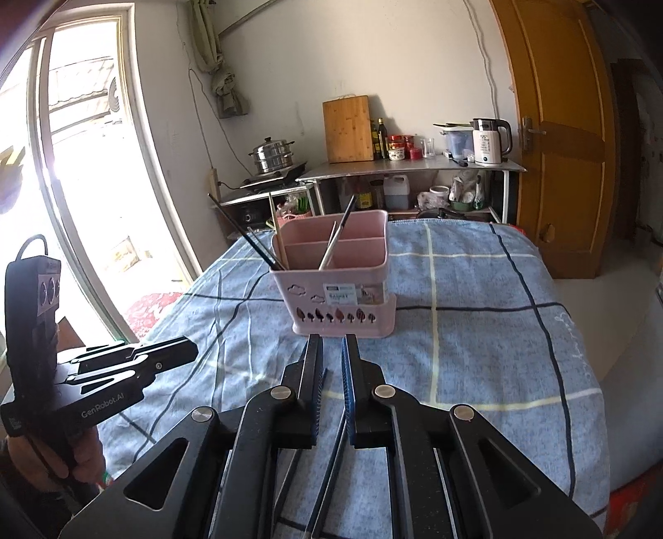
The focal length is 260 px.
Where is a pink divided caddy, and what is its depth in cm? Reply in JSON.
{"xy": [344, 298], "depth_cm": 31.0}
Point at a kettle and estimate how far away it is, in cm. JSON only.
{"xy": [489, 152], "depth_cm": 91.1}
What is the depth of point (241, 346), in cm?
36.2
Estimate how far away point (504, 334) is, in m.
0.27
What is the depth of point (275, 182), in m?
1.38
